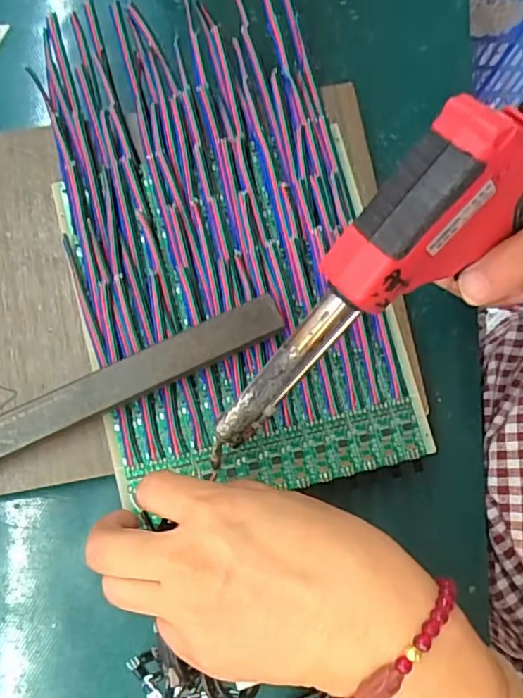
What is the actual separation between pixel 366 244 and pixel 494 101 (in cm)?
107.1

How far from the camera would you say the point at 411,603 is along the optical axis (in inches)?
7.66

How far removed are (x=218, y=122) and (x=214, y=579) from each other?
245 mm

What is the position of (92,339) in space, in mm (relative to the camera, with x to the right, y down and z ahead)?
(-90, -3, 298)

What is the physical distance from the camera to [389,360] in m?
0.310

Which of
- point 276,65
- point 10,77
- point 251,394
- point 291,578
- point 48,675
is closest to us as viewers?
point 291,578

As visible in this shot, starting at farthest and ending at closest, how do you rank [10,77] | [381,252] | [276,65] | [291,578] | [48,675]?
[10,77] > [276,65] > [48,675] > [381,252] > [291,578]

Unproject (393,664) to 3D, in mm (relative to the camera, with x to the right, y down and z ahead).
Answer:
(45, 109, 183)

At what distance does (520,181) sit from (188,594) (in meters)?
0.206

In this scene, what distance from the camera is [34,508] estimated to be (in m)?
0.303

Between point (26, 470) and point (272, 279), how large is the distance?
0.538 feet

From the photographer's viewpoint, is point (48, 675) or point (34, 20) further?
point (34, 20)

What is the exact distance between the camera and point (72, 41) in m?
0.339

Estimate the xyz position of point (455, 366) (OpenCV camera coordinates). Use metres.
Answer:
(0.118, 0.013, 0.351)

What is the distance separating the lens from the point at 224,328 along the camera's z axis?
28.7cm

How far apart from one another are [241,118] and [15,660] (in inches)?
12.71

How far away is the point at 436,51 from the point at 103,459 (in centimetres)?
34.2

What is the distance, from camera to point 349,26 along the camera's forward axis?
1.345 ft

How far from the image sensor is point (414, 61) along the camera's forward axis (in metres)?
0.404

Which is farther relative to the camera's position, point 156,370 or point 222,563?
point 156,370

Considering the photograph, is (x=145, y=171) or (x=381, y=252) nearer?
(x=381, y=252)

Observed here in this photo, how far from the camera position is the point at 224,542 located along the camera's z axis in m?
0.203

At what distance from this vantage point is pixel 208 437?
11.43 inches
